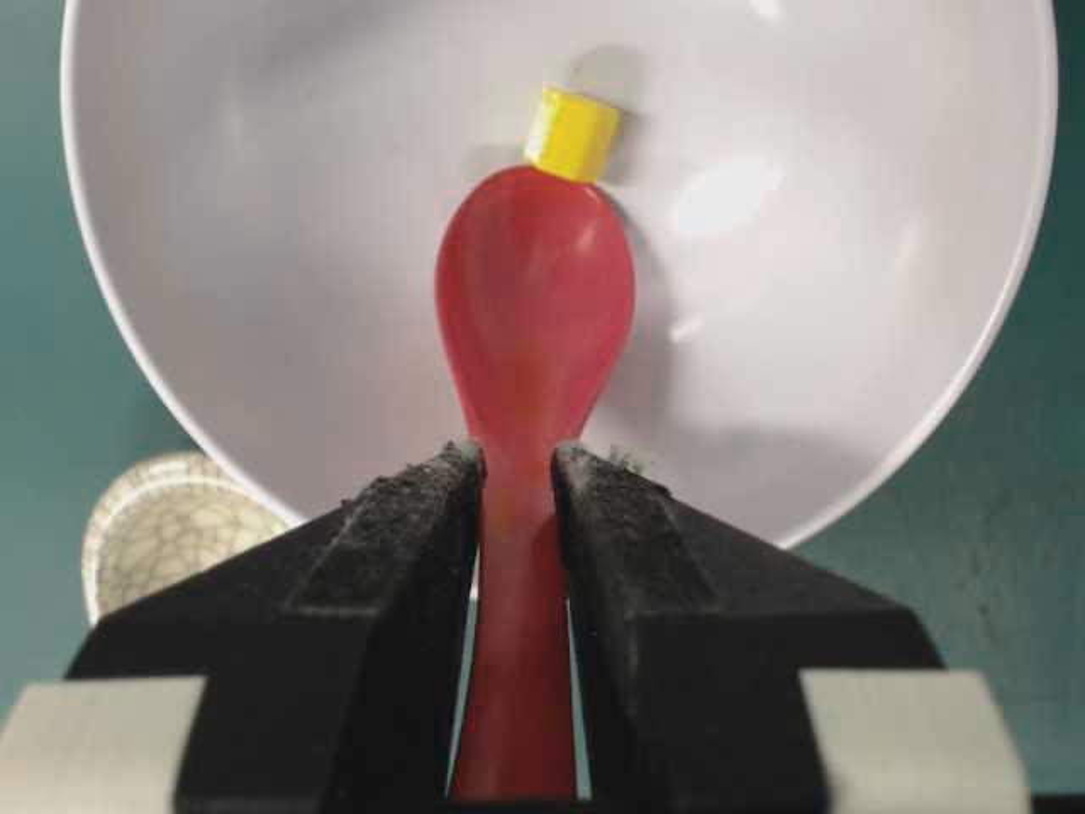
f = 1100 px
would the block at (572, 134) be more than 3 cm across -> No
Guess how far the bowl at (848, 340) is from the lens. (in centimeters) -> 19.3
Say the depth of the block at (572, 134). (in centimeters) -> 20.1
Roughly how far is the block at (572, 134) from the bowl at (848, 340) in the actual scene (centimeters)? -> 6.2
